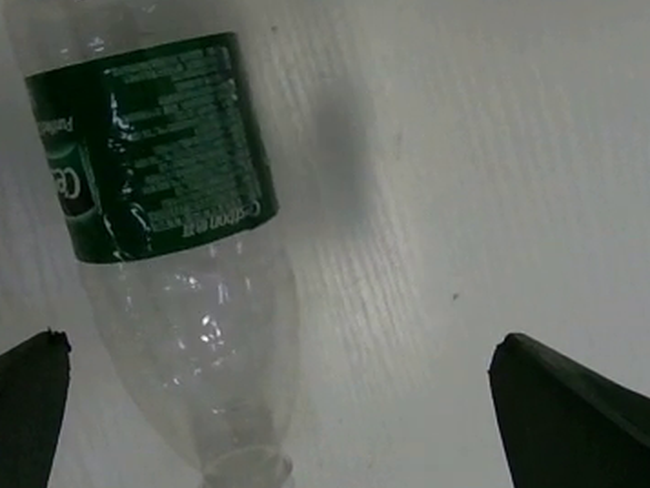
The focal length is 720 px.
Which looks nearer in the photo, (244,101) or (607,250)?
(244,101)

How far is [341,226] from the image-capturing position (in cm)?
26.1

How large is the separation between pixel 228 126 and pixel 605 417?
128mm

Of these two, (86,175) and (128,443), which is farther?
(128,443)

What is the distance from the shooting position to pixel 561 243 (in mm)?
273

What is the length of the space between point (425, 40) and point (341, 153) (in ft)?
0.158

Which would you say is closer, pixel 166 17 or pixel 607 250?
pixel 166 17

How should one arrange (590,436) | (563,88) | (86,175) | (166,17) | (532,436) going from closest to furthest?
(590,436)
(532,436)
(86,175)
(166,17)
(563,88)

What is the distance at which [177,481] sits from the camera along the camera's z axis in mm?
278

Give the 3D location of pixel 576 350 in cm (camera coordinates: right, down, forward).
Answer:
(9.8, 4.2, 28.4)

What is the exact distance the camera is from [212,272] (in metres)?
0.201

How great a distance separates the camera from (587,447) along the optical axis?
0.339 ft

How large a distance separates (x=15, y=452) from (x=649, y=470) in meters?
0.096

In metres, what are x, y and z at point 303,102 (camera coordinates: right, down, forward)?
(-0.008, -0.049, 0.248)

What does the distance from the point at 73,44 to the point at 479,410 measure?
202 millimetres

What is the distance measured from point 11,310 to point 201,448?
8.7 cm

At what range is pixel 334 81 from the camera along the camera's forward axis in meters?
0.248

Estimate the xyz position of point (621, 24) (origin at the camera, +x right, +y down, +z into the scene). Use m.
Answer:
(0.104, -0.077, 0.256)

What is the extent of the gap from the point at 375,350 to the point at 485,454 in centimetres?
6.5

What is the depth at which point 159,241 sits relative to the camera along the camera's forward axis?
7.46 inches

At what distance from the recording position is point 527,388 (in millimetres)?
129

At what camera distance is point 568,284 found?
0.277m

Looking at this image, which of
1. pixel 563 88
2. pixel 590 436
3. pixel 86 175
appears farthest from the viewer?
pixel 563 88
